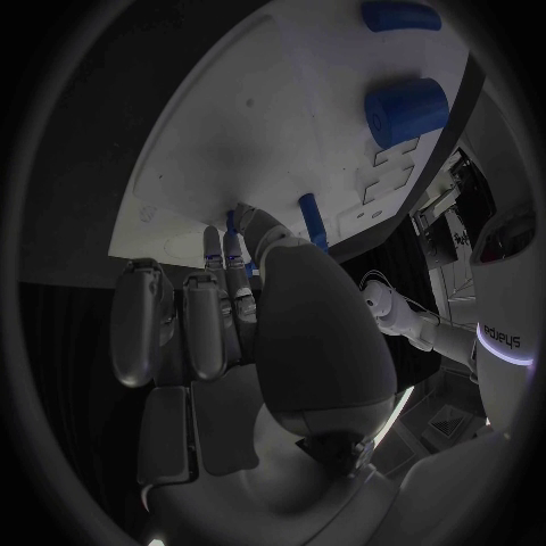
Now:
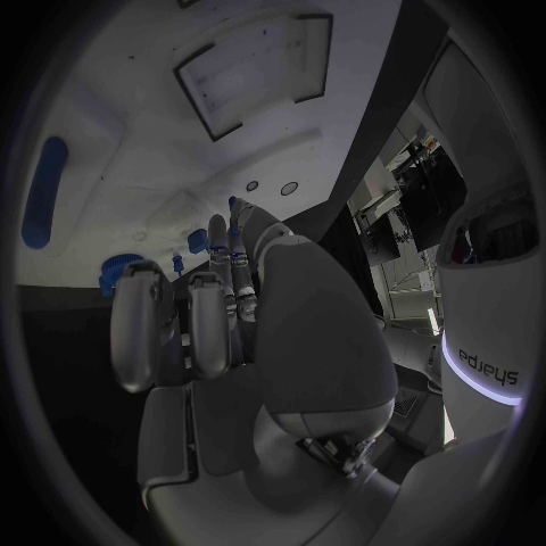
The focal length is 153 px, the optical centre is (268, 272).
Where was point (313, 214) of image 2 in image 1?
[384, 224]
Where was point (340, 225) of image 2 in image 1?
[400, 227]
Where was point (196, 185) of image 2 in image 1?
[337, 214]
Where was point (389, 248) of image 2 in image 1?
[447, 251]
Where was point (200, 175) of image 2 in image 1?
[341, 210]
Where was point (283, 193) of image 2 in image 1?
[373, 216]
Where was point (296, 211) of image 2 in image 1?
[375, 223]
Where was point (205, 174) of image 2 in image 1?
[343, 210]
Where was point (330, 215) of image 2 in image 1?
[395, 223]
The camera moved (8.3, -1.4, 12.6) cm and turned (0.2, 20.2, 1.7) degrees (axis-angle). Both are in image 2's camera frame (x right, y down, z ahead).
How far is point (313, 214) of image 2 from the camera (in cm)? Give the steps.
Same point in image 1: (384, 224)
Lens distortion: too large to triangulate
Depth ~ 31.0 cm
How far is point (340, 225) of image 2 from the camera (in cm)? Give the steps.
Same point in image 1: (400, 227)
Lens distortion: too large to triangulate
Depth ~ 125.1 cm
